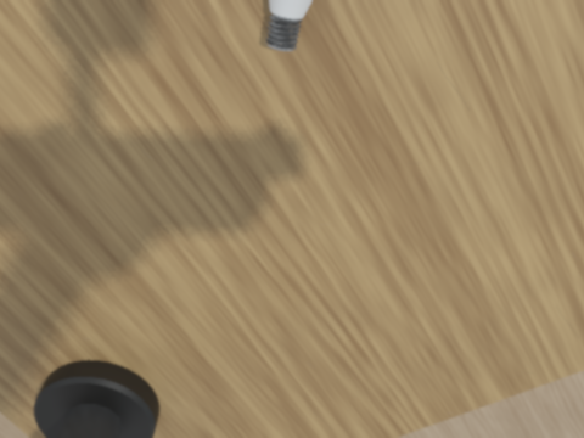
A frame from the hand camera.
From the lens, point (88, 195) is about 40.3 cm away.
Along the camera's viewing axis, point (330, 79) is 35.9 cm out.
In this image, the depth of point (234, 348) is roughly 46.6 cm.
Looking at point (208, 404) and point (59, 158), the camera sits closer to point (59, 158).
